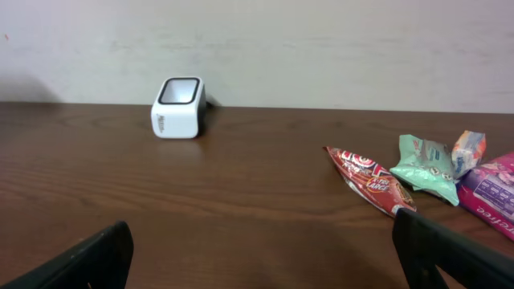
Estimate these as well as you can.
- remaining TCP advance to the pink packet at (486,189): 7.0 in
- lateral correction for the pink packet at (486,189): Right
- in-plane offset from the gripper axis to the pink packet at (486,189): Right: 10.4 in and down: 3.9 in
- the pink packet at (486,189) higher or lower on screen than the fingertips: Higher
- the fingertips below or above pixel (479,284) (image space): Above
